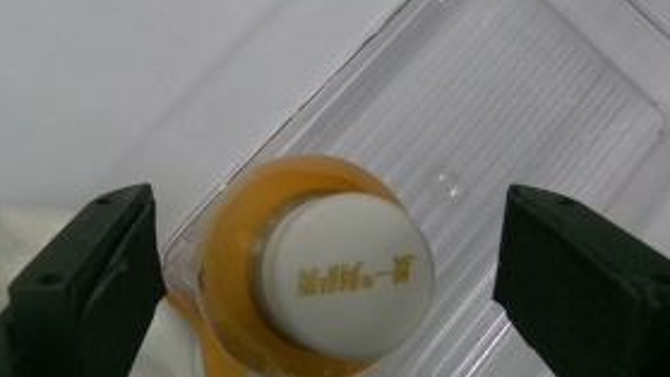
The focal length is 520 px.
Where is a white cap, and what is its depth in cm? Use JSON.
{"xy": [349, 270], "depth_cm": 9.0}
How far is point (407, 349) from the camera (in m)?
0.260
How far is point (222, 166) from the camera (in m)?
0.260
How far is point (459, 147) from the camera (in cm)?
27.6
